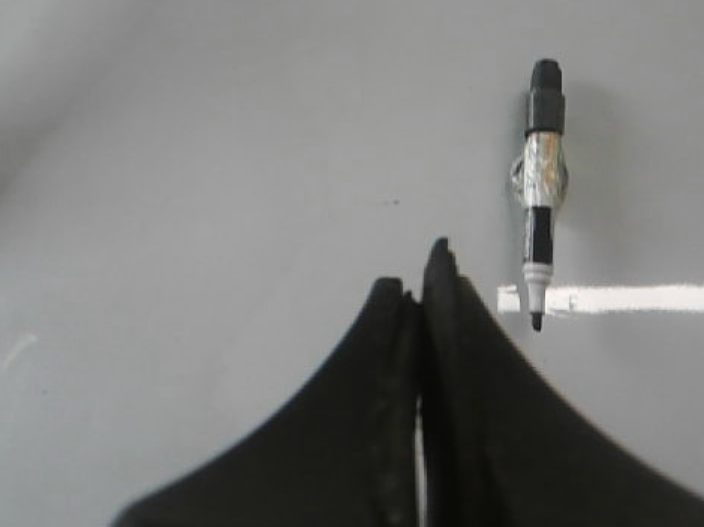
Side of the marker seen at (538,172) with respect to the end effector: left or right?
My answer: right.

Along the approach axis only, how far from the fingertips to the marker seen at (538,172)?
Roughly 10 in ahead of the tips.

